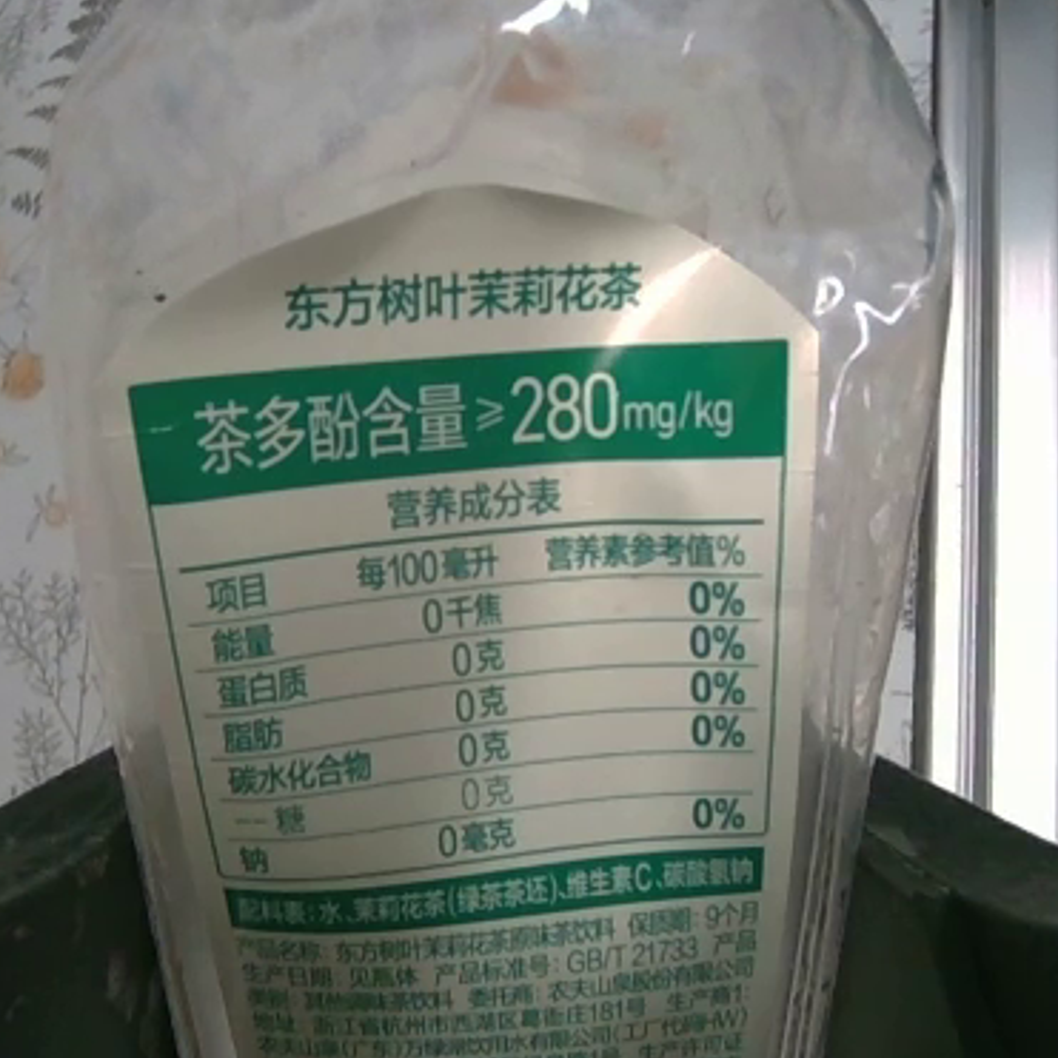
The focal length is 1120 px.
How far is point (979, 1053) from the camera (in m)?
0.067
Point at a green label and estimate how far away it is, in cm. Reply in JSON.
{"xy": [346, 423], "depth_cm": 6.9}
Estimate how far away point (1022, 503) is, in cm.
36.3
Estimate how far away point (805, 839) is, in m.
0.080
